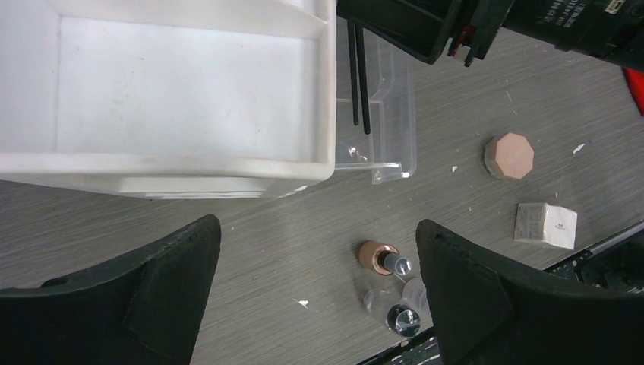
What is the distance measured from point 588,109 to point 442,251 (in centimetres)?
60.3

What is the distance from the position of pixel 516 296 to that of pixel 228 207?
36.1cm

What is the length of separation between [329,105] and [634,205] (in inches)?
24.78

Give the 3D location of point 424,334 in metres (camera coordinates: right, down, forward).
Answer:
(0.139, 0.204, 0.443)

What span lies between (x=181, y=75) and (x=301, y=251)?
0.879ft

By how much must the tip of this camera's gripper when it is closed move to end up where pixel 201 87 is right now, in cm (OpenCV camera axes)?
(-7.3, -7.8, 5.5)

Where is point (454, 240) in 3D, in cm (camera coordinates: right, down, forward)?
(4.5, 1.9, 11.0)

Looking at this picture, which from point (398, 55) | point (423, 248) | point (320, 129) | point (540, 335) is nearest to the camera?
point (540, 335)

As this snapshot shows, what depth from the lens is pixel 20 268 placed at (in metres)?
0.346

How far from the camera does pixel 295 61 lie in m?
0.219

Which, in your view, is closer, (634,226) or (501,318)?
(501,318)

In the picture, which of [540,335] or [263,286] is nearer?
[540,335]

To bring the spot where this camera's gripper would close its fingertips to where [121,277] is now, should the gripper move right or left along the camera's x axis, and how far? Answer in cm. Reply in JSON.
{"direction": "left", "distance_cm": 4.5}

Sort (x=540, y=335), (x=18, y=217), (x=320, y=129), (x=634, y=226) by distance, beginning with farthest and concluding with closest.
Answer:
(x=634, y=226) > (x=18, y=217) > (x=320, y=129) > (x=540, y=335)

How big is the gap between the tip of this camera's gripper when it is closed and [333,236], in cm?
28.1

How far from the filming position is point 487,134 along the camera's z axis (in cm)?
49.0

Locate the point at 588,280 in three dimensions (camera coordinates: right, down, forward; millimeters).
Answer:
(412, 148, 500)

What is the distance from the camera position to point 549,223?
0.443 meters

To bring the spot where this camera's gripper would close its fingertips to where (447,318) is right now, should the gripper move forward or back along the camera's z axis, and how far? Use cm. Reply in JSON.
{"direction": "back", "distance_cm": 3.9}

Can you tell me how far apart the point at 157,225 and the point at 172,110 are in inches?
8.87

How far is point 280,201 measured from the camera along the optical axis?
414mm

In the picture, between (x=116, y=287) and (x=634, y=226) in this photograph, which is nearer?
(x=116, y=287)

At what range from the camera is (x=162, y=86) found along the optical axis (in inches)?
7.85

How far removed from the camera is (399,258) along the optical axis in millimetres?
344

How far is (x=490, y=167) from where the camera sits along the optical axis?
47.4 cm

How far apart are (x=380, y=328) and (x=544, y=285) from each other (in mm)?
396

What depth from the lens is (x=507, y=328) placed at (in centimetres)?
7.6
